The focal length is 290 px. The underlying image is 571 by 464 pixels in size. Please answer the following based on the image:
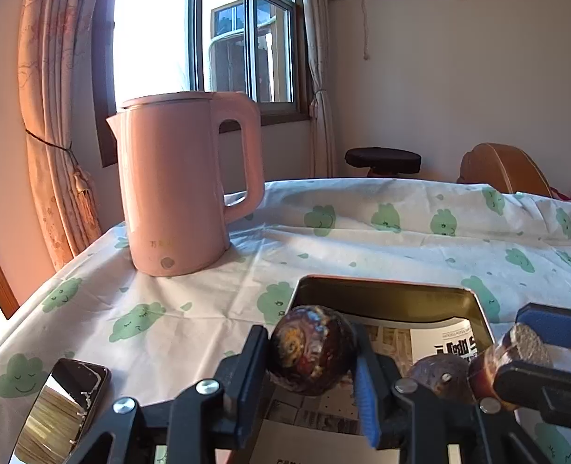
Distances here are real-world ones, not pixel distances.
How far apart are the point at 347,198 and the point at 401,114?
2.253 metres

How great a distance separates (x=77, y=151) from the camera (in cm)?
72.1

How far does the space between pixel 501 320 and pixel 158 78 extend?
4.735 feet

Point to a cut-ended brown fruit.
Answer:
[507, 357]

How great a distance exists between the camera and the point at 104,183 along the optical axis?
2.851 ft

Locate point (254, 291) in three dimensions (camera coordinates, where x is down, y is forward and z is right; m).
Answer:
(0.061, 0.289, -0.032)

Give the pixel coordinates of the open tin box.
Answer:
[385,289]

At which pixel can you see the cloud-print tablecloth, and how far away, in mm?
(408, 231), 378 mm

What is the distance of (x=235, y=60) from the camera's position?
155.8 cm

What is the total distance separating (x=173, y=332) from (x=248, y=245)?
0.573 feet

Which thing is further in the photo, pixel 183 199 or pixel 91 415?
pixel 183 199

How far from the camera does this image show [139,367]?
0.198 metres

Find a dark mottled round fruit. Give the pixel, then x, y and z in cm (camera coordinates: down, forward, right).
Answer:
[313, 350], at (4.0, 9.1, 0.9)

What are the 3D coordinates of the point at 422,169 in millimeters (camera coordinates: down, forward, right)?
(-592, 2311, 1214)

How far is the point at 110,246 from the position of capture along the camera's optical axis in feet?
1.191

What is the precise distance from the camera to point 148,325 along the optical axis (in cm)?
24.9

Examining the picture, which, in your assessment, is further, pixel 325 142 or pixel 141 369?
pixel 325 142

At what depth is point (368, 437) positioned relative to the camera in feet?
0.206

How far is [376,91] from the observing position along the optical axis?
223.6 centimetres

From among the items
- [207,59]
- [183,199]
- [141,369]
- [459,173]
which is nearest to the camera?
[141,369]

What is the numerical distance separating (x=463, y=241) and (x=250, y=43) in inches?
71.27
